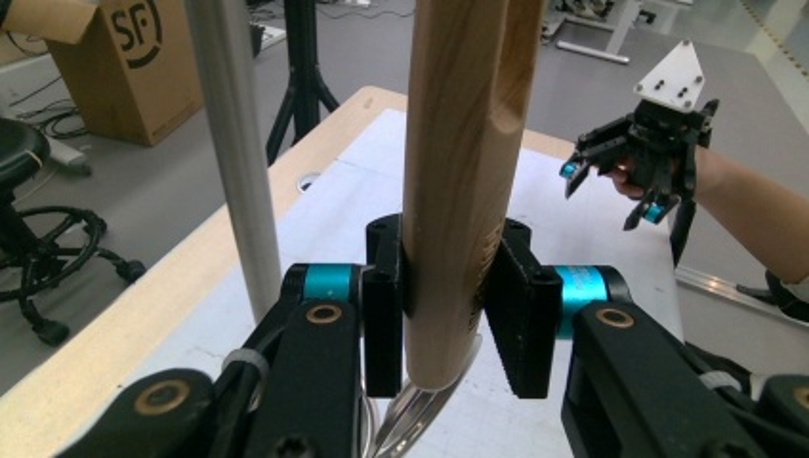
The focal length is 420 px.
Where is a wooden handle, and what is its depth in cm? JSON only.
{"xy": [476, 37], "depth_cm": 6.2}
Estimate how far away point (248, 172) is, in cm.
16.5
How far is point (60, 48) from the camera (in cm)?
142.8
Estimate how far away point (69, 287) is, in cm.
116.7
